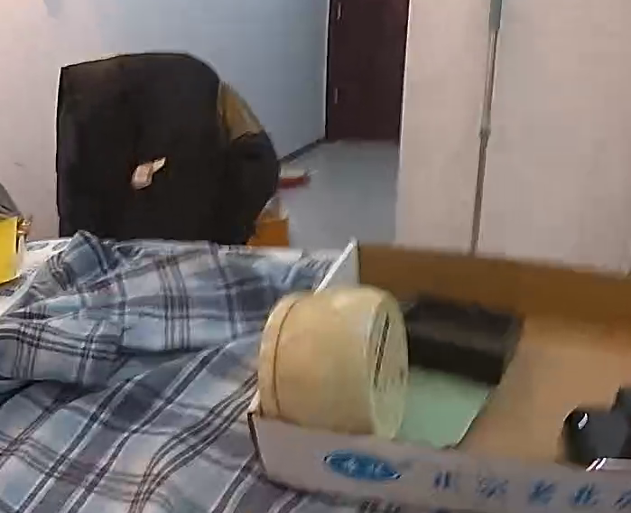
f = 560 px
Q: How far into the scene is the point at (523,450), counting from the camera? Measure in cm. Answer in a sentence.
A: The point at (523,450) has a depth from the camera of 24.0cm.
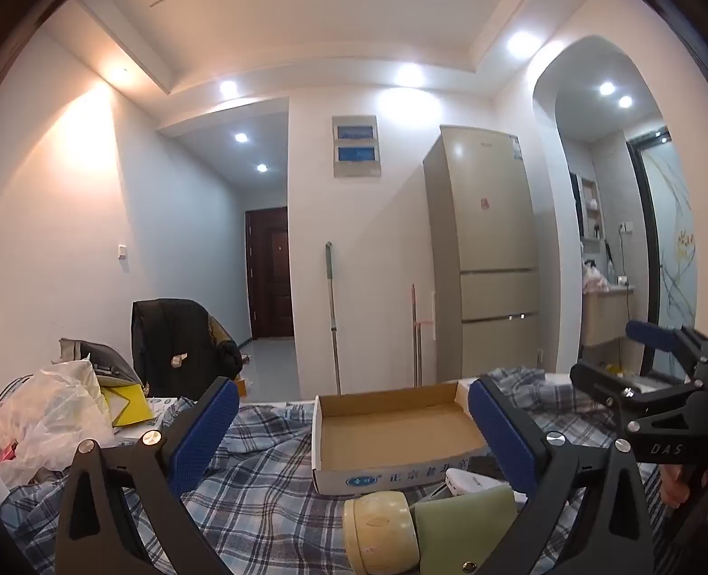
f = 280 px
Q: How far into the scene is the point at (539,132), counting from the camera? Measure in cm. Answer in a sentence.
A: The point at (539,132) has a depth from the camera of 136.0cm.
